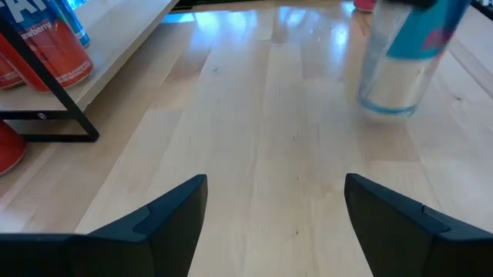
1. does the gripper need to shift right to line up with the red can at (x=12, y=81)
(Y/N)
N
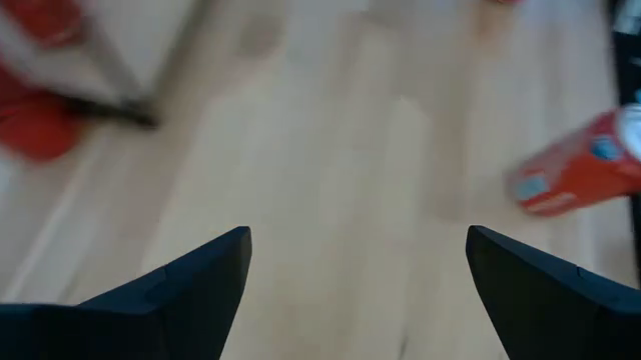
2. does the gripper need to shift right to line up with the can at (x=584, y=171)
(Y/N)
Y
